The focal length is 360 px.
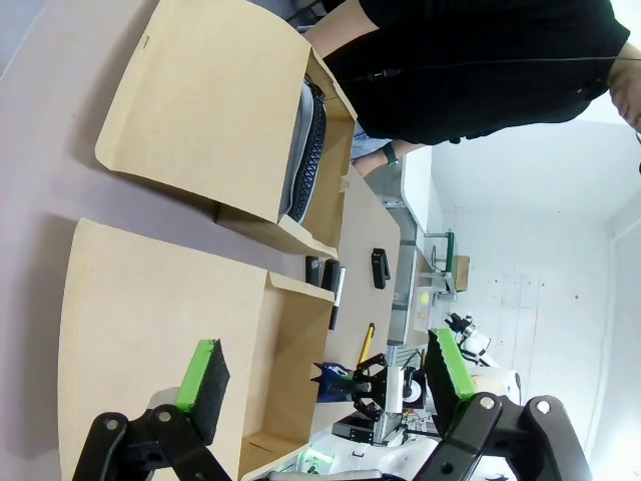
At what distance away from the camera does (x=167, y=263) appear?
0.278m

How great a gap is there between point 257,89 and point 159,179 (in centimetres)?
14.6

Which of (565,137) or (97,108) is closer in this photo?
(97,108)

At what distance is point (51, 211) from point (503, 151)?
3.125 m

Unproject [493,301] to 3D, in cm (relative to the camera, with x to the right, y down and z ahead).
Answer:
(178.6, 57.0, 343.8)

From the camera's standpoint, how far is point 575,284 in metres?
3.144

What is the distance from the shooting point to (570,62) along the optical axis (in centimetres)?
48.7

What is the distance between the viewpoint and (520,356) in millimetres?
3204

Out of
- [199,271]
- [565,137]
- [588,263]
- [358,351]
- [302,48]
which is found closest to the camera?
[199,271]

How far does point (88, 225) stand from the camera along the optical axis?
8.79 inches

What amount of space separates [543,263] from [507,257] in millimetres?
412

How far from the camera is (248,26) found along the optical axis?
345 millimetres

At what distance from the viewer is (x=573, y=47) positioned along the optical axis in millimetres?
465

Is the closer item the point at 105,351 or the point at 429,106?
the point at 105,351

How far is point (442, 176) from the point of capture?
3.274 metres

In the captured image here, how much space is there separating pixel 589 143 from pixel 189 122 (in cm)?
311.4

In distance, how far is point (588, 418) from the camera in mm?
2704

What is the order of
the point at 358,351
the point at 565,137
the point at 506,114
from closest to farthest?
the point at 506,114 → the point at 358,351 → the point at 565,137

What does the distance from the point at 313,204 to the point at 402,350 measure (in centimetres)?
171.8

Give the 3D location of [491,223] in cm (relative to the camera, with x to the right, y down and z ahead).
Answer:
(183.0, -23.5, 359.7)

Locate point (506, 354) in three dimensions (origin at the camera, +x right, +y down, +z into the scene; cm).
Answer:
(189.7, 110.5, 326.6)

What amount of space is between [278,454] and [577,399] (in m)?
3.834
